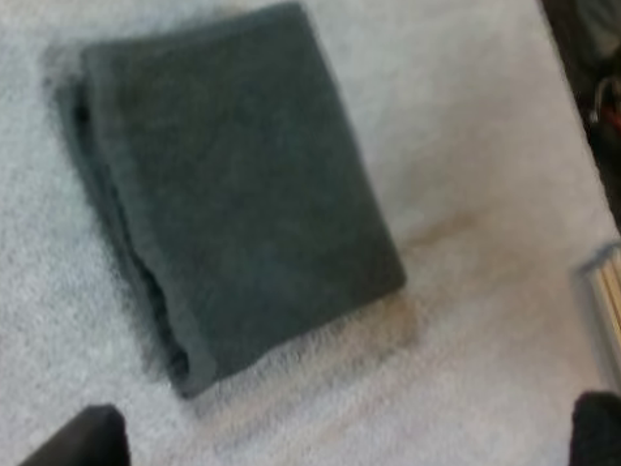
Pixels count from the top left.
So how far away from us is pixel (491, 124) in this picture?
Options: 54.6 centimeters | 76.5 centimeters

54.6 centimeters

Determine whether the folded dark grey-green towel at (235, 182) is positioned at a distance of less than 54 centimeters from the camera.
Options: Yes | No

Yes

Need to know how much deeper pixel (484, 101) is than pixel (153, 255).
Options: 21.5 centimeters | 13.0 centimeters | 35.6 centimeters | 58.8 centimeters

21.5 centimeters

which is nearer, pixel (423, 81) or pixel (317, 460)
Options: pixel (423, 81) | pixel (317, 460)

pixel (317, 460)

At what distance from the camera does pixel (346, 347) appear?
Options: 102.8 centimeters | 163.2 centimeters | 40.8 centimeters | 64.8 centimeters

40.8 centimeters

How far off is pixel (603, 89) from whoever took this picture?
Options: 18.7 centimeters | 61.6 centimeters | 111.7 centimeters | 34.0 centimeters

111.7 centimeters

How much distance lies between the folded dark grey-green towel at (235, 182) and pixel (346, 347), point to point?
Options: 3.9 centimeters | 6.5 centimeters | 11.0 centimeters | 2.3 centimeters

11.0 centimeters

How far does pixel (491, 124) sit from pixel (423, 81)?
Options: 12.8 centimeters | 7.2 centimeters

7.2 centimeters

